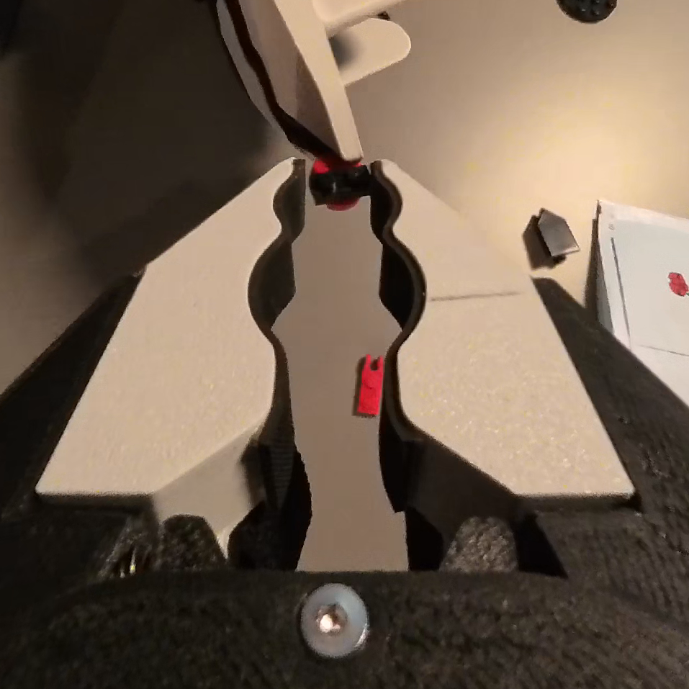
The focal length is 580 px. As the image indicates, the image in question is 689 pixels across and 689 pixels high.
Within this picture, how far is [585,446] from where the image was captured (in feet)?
0.24

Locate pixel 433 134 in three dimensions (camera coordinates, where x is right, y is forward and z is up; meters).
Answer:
(0.042, 0.259, 0.100)

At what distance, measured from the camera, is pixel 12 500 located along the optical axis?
0.07 meters

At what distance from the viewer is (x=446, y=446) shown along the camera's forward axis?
7.3 centimetres

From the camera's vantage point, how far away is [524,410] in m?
0.08

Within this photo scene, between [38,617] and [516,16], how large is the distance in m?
0.31

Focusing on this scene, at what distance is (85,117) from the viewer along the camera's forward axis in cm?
23.8

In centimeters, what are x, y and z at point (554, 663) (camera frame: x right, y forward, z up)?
(1.7, 5.4, -2.5)

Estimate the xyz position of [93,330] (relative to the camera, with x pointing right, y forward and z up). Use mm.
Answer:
(-37, 87, 3)

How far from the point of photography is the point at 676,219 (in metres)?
0.27

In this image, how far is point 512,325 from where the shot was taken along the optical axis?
8.8 cm

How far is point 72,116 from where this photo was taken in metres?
0.24

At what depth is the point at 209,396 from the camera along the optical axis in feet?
0.26
